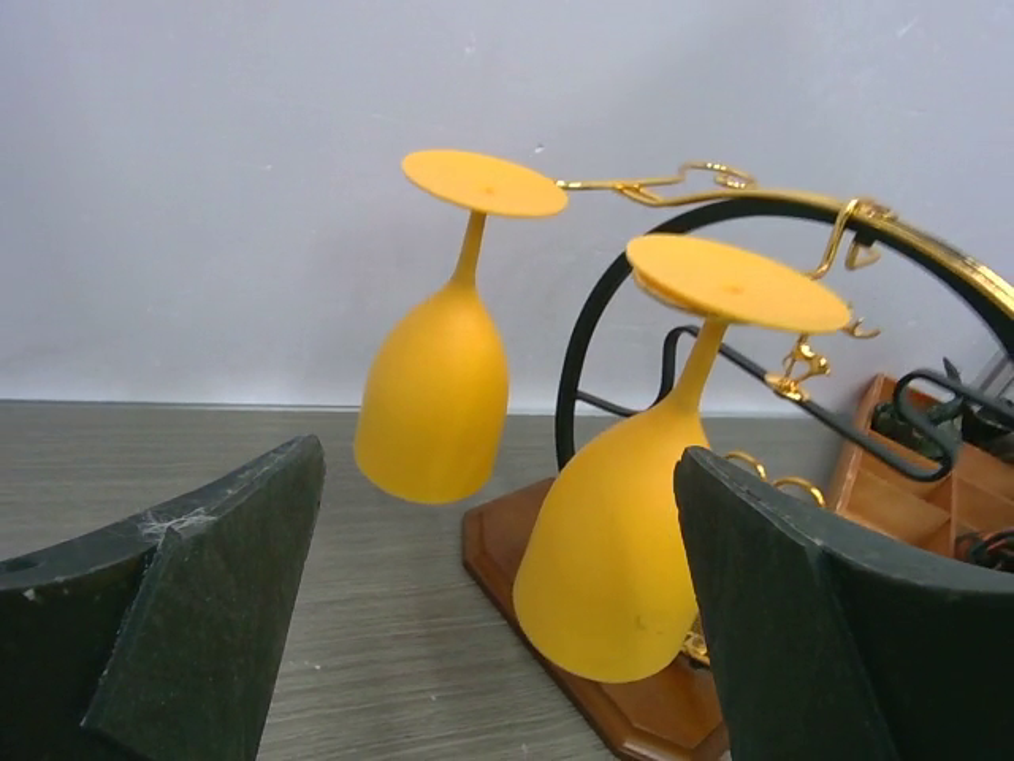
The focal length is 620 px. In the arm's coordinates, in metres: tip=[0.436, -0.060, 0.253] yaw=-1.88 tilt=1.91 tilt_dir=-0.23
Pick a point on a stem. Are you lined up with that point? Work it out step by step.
Stem: at (463, 276)
Where the gripper would land if it went straight down: below the picture
Error right in the picture ≈ -0.014 m
Error up in the picture ≈ 0.165 m
Picture right, in the arm's axes = (cos(yaw), sin(yaw)) = (cos(-1.88), sin(-1.88)) = (-0.304, -0.953)
Picture up, in the arm's axes = (-sin(yaw), cos(yaw)) = (0.953, -0.304)
Move = error right × picture right + error up × picture up = -0.014 × (-0.304, -0.953) + 0.165 × (0.953, -0.304) = (0.162, -0.037) m
Target = tip + move = (0.436, -0.060) + (0.162, -0.037) = (0.598, -0.097) m
Length of the move = √(0.162² + (-0.037)²) = 0.166 m
Lined up (within 0.02 m)? 0.166 ≥ 0.02, so no
